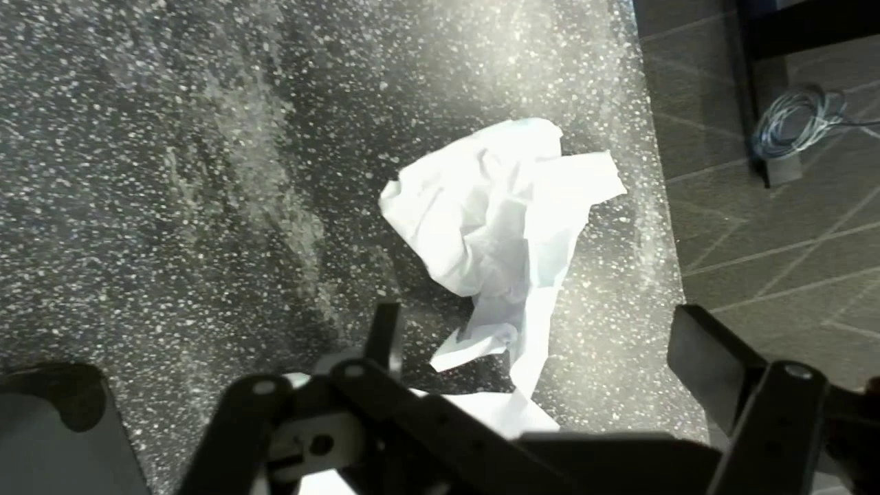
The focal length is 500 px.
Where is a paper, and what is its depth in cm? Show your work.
Position in the image: (487, 205)
Edges: (381, 194), (562, 278)
Apparent span = sqrt((562 - 381)^2 + (278 - 194)^2) = 200 px
Physical span ≈ 9.8 cm
Distance = focal length * physical span / apparent span = 500 * 9.8 / 200 = 24.5 cm
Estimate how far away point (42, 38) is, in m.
0.283
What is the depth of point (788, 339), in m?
1.187
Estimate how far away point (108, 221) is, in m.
0.306
